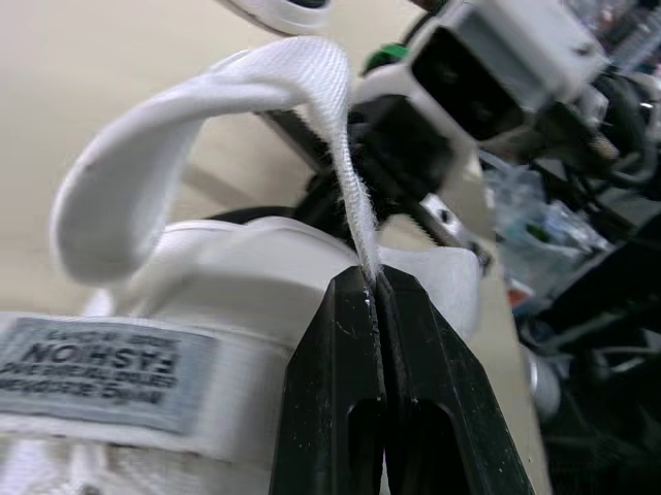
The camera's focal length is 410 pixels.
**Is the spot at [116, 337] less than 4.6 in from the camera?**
yep

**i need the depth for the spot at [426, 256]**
136 mm

